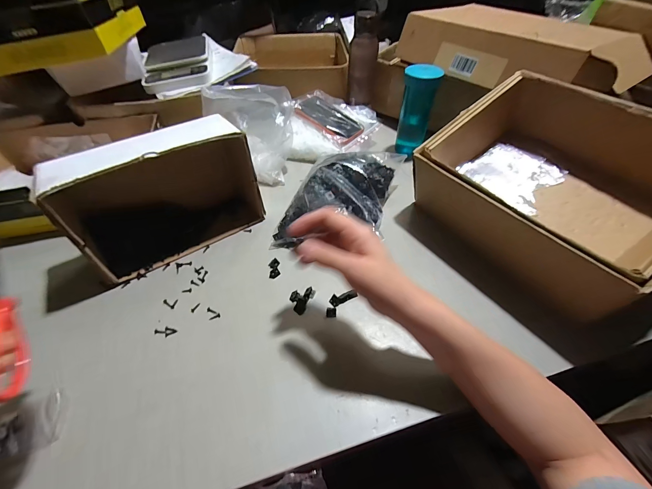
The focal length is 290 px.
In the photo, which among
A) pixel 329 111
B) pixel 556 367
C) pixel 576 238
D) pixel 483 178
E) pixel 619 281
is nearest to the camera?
pixel 619 281

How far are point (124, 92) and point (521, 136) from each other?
30.93 inches

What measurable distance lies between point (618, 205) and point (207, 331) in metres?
0.603

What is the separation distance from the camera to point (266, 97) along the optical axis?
0.553 m

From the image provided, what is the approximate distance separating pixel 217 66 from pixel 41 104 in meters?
0.356

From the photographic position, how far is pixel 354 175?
1.713 ft

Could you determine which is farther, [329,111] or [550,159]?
[329,111]

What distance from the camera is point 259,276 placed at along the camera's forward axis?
0.453 meters

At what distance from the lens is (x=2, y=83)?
53.8 centimetres

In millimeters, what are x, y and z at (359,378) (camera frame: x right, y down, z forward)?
(40, 159, 350)

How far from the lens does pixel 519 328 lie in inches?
15.56

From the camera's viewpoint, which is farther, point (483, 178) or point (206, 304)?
point (483, 178)

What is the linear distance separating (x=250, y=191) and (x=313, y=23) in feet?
2.435

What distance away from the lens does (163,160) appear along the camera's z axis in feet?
1.397

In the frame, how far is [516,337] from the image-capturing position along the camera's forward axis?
15.69 inches

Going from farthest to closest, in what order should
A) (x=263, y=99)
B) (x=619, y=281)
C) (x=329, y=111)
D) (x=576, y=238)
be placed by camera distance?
(x=329, y=111), (x=263, y=99), (x=576, y=238), (x=619, y=281)

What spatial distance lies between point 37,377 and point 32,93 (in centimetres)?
54.3

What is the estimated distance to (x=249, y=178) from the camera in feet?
1.555

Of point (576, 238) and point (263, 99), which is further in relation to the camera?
point (263, 99)

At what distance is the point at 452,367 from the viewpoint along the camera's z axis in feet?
0.976

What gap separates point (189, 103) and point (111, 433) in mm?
578

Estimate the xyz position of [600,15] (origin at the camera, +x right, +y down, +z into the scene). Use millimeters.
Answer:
(545, -455, 584)

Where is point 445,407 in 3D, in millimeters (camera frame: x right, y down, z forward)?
(131, 179, 322)
